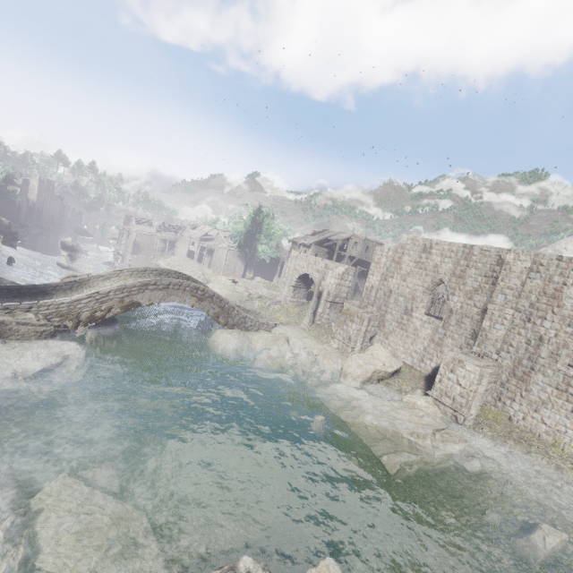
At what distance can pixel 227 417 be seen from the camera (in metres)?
14.6

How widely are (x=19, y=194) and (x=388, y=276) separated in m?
80.3

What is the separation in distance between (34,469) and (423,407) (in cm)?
1790

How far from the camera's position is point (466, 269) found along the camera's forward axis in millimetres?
19609

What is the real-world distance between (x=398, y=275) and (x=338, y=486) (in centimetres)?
1665

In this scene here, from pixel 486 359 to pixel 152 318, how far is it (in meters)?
26.0

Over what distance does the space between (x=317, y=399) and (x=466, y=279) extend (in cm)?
1291

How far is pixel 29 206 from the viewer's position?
2820 inches

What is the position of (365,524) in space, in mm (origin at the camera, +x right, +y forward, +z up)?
(2815, 10180, -8446)

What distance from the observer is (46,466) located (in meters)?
9.49

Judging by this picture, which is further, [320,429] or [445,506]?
[320,429]

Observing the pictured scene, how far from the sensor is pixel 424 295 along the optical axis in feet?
71.5

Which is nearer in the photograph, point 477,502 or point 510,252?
point 477,502

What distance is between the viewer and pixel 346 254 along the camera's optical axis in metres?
41.8

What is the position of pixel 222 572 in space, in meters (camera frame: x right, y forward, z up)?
(-1.17, 5.24, -5.23)

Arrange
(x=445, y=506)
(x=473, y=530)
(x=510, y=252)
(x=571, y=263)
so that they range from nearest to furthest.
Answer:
(x=473, y=530) < (x=445, y=506) < (x=571, y=263) < (x=510, y=252)

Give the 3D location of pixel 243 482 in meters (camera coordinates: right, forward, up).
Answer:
(-1.63, 11.01, -7.52)

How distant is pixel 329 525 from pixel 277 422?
18.1ft

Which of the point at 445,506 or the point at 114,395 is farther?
the point at 114,395

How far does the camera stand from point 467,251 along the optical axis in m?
19.7

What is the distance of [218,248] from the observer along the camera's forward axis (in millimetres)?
57562

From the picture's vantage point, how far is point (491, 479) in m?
12.7

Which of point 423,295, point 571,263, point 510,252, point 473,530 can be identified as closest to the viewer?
point 473,530
